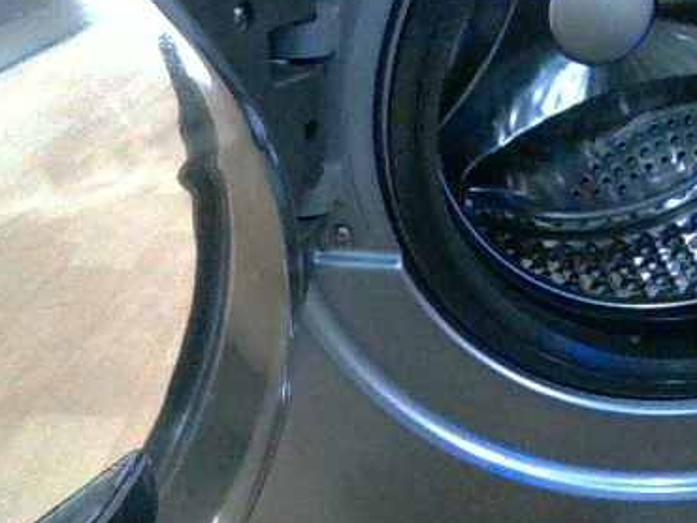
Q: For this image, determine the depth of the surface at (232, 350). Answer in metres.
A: 0.319
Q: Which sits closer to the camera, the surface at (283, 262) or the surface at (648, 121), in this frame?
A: surface at (283, 262)
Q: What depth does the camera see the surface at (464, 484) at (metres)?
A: 0.540
